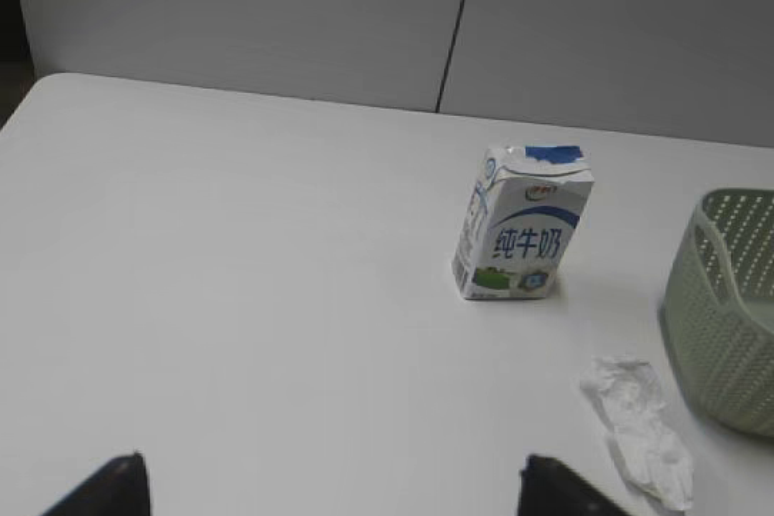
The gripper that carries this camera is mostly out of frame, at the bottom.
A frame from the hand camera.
If the gripper moves 0.2m in the direction it points, is it still short of the basket at x=719, y=308, or not? Return a boolean. true
Distance from the jaw tips to the carton at x=531, y=192 along the approach axis? Tell me briefly. 0.356m along the approach axis.
How far left/right must the TCP travel to sit in line with the basket at x=719, y=308? Tell me briefly. Something like 0.232m to the right.
